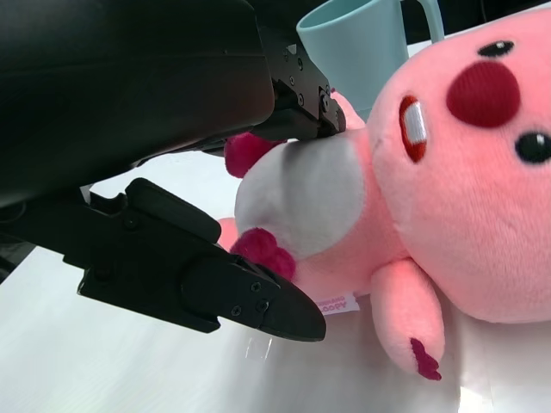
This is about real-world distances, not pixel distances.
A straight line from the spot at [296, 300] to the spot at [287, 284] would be 0.6 cm long.
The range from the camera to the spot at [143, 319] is 24.9 cm.
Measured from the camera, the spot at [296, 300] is 11.0 cm away.
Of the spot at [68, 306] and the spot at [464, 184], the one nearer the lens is the spot at [464, 184].
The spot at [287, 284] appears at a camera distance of 10.8 cm.
